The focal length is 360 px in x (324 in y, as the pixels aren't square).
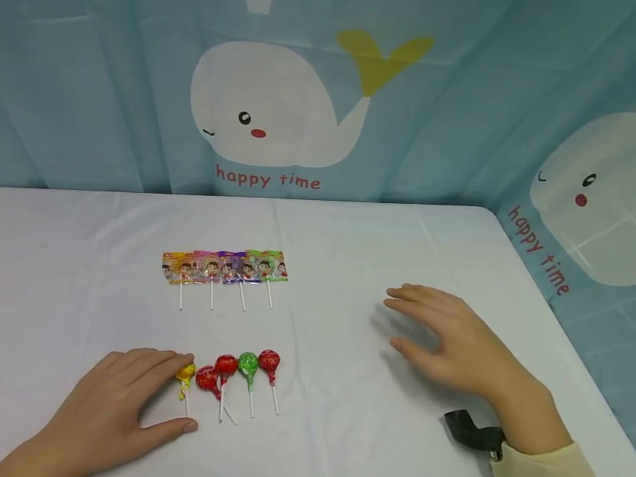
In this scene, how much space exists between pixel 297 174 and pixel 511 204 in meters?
0.399

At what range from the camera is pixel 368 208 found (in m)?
0.693

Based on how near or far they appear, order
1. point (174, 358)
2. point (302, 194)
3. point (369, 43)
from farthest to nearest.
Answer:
1. point (302, 194)
2. point (369, 43)
3. point (174, 358)

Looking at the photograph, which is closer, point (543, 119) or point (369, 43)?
point (369, 43)

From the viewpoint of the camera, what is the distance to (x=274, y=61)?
453 millimetres

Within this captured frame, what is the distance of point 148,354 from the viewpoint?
1.278 feet

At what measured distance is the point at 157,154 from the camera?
0.552m

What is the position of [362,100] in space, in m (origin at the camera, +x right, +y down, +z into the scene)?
(0.059, -0.209, 0.509)

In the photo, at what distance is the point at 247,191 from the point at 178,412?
1.315 ft

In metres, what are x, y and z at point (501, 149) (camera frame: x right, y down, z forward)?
(0.309, -0.168, 0.661)

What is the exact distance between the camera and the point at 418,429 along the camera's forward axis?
44.5 cm

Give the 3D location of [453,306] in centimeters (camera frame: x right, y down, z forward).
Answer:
(16.2, 9.1, 45.9)

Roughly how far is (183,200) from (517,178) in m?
0.592

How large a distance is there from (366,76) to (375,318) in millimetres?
363

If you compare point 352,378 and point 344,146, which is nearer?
point 352,378

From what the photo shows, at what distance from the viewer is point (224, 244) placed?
566 millimetres

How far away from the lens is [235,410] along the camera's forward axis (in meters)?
0.410

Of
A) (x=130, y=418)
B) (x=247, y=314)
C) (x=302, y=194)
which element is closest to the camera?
(x=130, y=418)

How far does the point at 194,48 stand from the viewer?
1.439ft

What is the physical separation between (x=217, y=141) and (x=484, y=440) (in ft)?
1.811

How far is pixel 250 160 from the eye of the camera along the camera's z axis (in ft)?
1.923

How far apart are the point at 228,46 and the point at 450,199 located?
0.534 meters

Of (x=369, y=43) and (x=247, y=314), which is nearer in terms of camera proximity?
(x=369, y=43)
